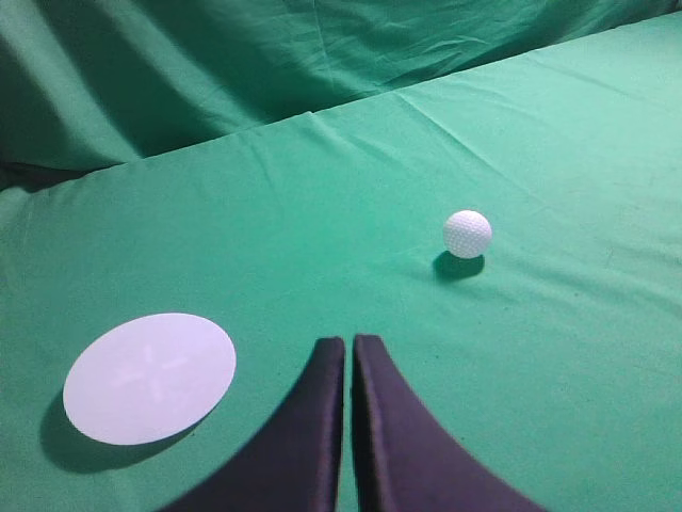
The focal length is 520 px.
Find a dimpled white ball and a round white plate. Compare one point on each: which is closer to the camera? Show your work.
Dimpled white ball: at (467, 234), depth ≈ 42.1 cm
Round white plate: at (150, 378), depth ≈ 37.9 cm
Depths: 37.9 < 42.1
Closer: round white plate
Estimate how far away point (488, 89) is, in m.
0.732
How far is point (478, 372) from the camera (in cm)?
34.9
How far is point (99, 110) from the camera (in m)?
0.685
